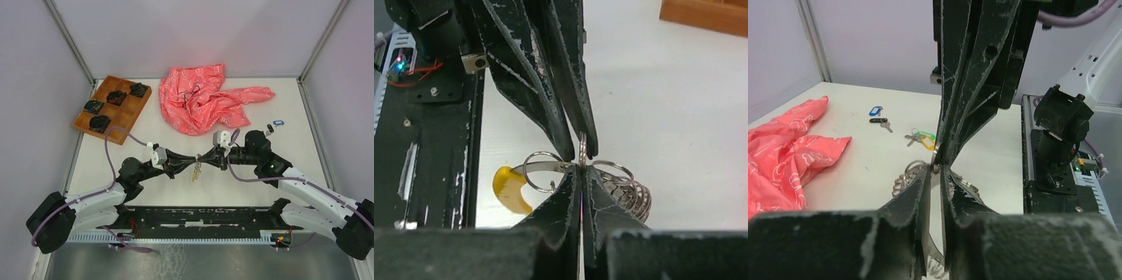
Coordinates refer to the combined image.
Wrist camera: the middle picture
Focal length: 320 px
### Find the distance between the spot at column 463, row 109 and the camera. Measure in cm.
The camera is 43.4 centimetres from the spot at column 463, row 109.

### Estimate the distance that separates the spot at column 392, row 42 and the spot at column 541, row 256. Measure in cm.
Best guess: 54.7 centimetres.

### Compare the depth of the spot at column 392, row 42 and the spot at column 735, row 135; which is closer to the camera?
It's the spot at column 735, row 135.

### depth of the spot at column 720, row 27
Measure in cm.
It's about 49.3 centimetres away.

### Compute the depth of the spot at column 493, row 146 in camera coordinates. Measure in cm.
Roughly 40.9 centimetres.

### whats closer to the camera the spot at column 541, row 256 or the spot at column 675, row 8
That's the spot at column 541, row 256.

